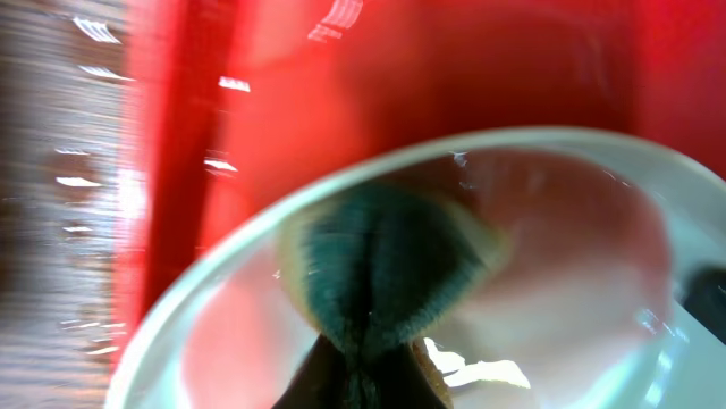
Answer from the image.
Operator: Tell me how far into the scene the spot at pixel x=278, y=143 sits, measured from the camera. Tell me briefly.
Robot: I'd estimate 89 millimeters.
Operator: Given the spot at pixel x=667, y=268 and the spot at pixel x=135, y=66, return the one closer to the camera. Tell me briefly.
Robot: The spot at pixel x=135, y=66 is closer to the camera.
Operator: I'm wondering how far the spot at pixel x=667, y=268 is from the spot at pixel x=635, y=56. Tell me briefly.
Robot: Roughly 65 millimeters.
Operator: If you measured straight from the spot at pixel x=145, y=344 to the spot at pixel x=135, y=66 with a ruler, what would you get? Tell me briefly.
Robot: About 75 millimeters apart.
